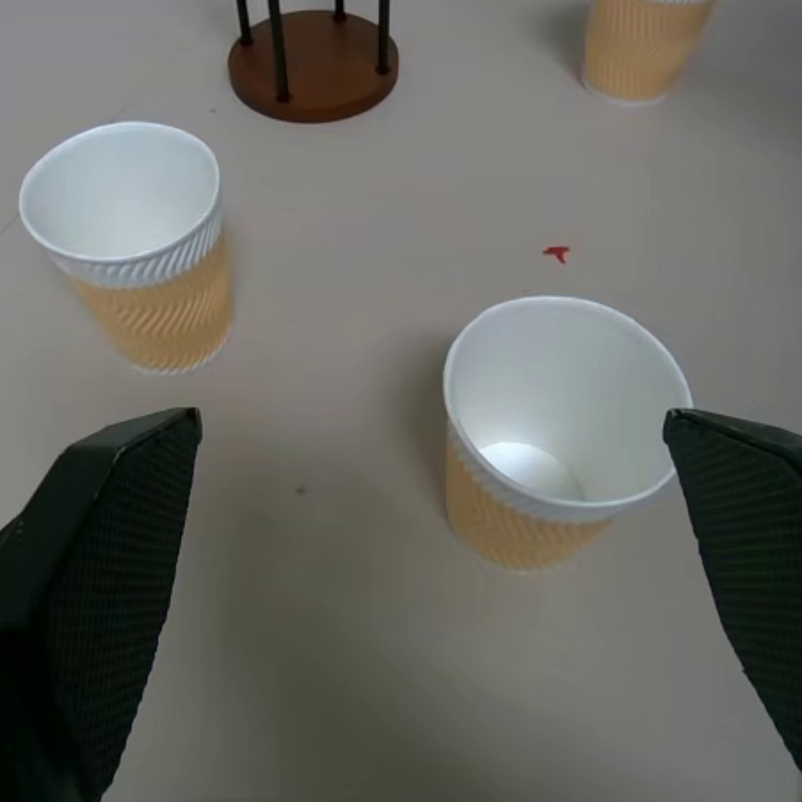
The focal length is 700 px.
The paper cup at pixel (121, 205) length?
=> approx. 100 millimeters
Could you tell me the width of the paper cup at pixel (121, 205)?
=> approx. 65 millimeters
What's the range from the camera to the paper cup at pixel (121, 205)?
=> approx. 287 millimeters
